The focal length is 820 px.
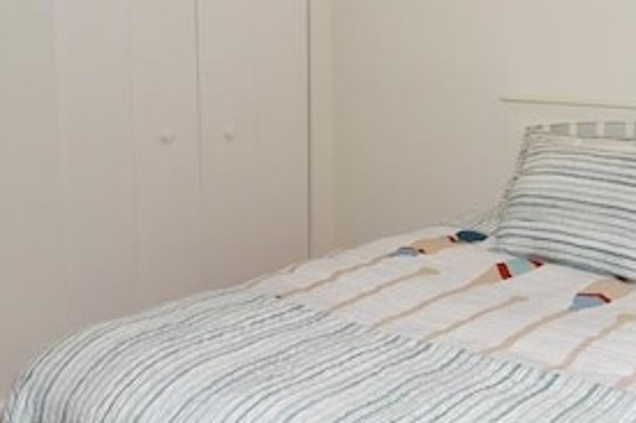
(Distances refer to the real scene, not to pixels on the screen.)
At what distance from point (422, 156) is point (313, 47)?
73 centimetres

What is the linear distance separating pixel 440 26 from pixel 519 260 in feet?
4.51

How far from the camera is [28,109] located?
2.97m

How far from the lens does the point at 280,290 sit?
212cm

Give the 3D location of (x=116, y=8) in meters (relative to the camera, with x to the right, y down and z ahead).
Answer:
(-0.72, -0.75, 3.13)

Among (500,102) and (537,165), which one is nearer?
(537,165)

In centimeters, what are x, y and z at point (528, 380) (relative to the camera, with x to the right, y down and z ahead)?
(39, 31, 151)

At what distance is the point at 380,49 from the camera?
3.60 m

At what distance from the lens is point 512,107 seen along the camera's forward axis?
3.13 metres

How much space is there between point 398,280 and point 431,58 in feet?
5.02

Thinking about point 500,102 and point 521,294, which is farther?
point 500,102

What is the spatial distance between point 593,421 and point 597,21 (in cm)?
189

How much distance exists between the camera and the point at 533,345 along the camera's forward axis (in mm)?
1681

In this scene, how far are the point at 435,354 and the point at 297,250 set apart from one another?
224 cm

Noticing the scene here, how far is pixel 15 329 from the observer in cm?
308

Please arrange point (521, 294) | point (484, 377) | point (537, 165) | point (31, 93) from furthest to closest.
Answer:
1. point (31, 93)
2. point (537, 165)
3. point (521, 294)
4. point (484, 377)

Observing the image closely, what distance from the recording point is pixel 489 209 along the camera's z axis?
125 inches

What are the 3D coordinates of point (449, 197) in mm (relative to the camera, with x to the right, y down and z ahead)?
(559, -58, 3438)

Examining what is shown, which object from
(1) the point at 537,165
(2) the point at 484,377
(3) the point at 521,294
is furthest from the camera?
(1) the point at 537,165

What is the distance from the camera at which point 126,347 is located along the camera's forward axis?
1795mm

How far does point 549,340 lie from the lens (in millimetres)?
1699

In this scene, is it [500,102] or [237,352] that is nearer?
[237,352]

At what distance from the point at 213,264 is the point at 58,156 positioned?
0.82 m
